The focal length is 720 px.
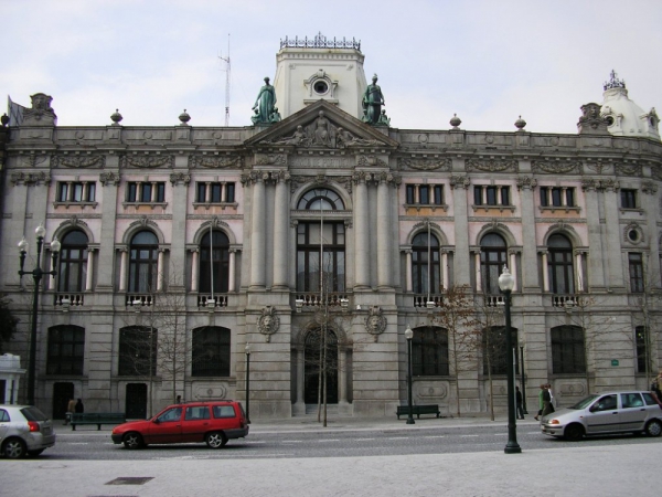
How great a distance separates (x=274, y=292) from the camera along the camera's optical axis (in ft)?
145

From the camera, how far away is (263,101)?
158ft

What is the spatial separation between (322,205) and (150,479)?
30.3m

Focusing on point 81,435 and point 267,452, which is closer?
point 267,452

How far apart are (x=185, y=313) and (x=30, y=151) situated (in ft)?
47.5

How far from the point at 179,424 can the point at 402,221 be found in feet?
79.6

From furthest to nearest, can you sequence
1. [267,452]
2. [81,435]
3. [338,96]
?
1. [338,96]
2. [81,435]
3. [267,452]

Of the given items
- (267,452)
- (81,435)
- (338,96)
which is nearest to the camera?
(267,452)

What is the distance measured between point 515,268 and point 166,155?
2397cm

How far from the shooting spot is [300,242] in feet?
152

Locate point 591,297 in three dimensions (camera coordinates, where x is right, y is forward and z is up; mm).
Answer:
(16922, 46656, -3184)

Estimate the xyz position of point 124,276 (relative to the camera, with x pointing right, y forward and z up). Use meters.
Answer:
(-12.99, 45.19, -1.77)

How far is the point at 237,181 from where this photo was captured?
4678 cm

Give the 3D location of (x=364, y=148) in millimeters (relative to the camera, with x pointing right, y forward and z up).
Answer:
(2166, 46312, 6428)

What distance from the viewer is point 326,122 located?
154 ft

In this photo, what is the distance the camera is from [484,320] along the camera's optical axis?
45.7 meters

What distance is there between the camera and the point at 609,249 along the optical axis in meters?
47.7

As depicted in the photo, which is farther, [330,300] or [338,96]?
[338,96]

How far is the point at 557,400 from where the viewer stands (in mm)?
45500

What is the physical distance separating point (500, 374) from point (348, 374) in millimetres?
9849

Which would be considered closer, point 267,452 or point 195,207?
point 267,452

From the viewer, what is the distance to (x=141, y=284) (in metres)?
45.7

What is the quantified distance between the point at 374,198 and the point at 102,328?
1880cm
